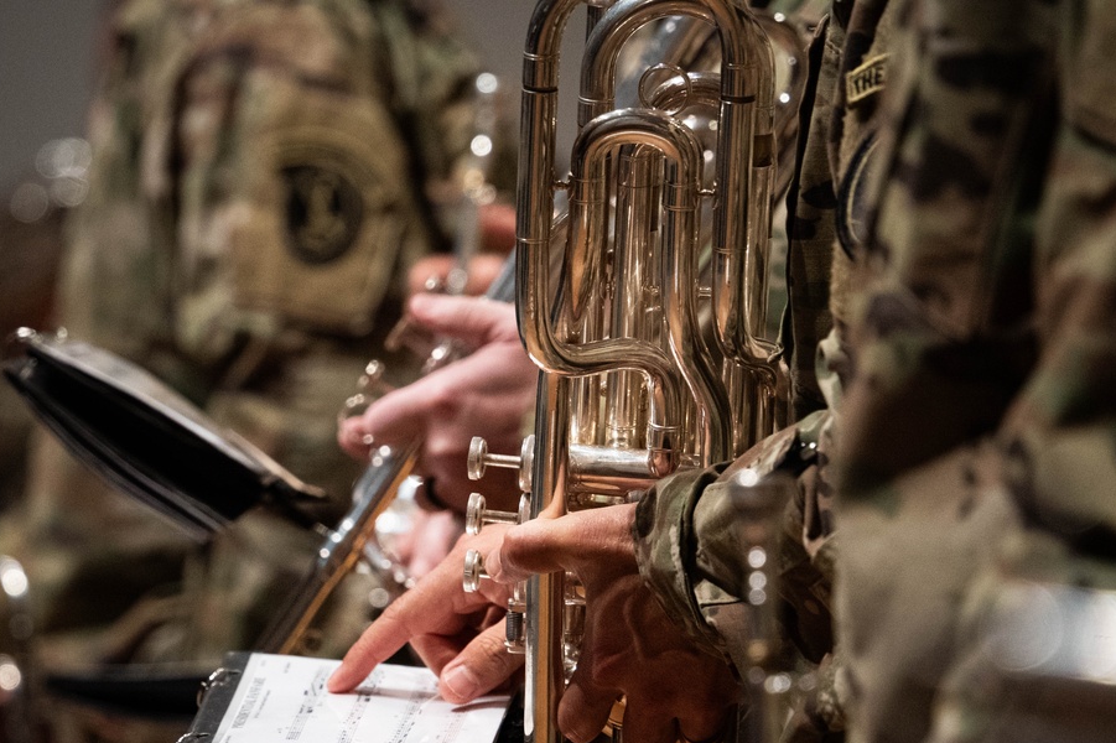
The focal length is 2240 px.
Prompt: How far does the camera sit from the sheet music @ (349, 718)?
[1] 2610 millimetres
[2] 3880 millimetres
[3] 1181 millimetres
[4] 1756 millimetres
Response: 3

